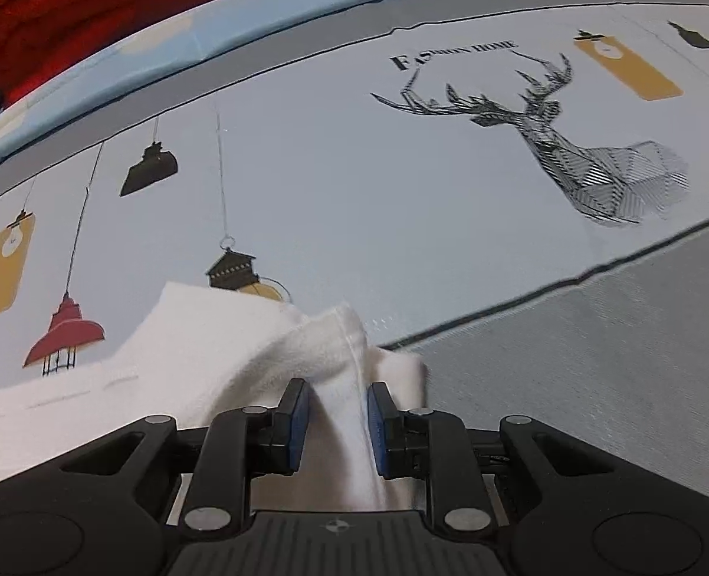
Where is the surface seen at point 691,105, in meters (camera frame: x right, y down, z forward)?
(0.296, -0.158, 0.275)

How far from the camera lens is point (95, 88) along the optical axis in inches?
17.74

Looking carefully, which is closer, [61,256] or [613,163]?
[613,163]

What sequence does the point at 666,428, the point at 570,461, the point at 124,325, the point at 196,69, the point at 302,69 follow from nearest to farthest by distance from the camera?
the point at 570,461 < the point at 666,428 < the point at 124,325 < the point at 302,69 < the point at 196,69

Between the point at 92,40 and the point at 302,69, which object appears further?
the point at 92,40

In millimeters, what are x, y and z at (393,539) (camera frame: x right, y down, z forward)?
(6, 35, 54)

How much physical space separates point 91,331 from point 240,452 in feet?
0.76

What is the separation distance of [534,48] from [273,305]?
0.34m

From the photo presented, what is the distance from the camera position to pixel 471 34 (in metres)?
0.37

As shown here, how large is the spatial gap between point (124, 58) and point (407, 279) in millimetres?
512

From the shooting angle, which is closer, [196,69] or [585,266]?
[585,266]

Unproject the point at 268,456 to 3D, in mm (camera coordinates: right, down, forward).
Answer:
(-19, 37, 91)

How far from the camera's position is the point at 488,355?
0.20 m

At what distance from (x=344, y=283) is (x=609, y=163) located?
196 millimetres

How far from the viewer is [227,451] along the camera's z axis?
0.253 feet

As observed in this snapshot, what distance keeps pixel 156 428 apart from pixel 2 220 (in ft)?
1.46

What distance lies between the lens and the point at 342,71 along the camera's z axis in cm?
36.6

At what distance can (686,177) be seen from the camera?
0.776 ft

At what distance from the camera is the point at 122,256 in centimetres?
28.5

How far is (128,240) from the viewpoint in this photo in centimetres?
29.3

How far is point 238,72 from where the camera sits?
406 mm

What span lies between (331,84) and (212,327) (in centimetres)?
24.1

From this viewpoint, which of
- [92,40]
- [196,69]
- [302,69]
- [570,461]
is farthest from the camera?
[92,40]
